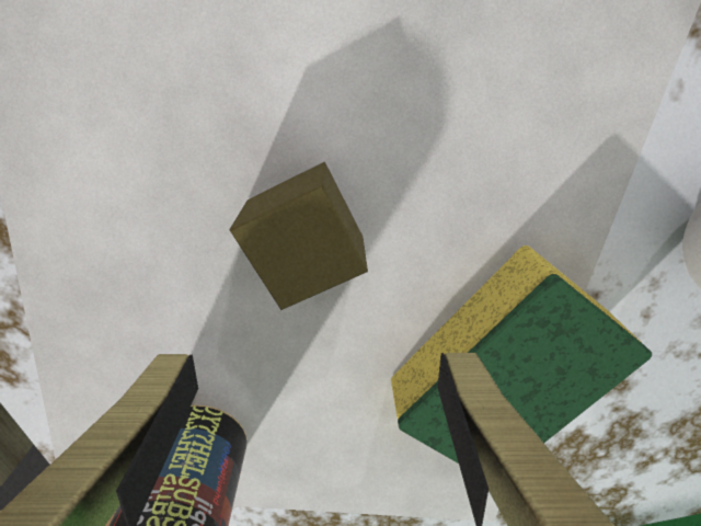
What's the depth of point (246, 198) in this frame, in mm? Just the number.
206

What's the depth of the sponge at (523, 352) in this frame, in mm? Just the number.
201

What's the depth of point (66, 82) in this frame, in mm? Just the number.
183

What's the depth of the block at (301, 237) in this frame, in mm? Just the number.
172

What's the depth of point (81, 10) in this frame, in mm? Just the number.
173

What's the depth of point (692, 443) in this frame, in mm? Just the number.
282

